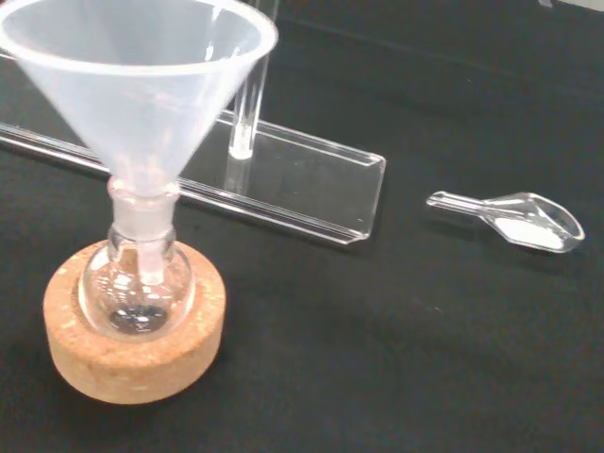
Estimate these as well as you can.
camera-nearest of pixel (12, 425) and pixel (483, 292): pixel (12, 425)
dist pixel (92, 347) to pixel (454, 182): 29 centimeters
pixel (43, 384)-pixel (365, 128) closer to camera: pixel (43, 384)
